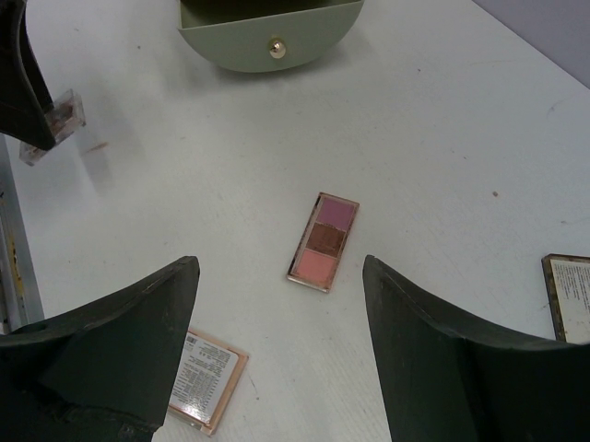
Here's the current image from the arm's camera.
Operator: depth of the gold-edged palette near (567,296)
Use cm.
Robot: 33.6 cm
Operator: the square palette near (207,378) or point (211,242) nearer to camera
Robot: The square palette near (207,378)
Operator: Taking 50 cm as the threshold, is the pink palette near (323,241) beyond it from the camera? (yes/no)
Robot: No
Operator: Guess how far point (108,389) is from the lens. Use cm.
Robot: 7.9 cm
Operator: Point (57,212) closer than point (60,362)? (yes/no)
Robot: No
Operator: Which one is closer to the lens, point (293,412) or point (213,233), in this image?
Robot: Point (293,412)
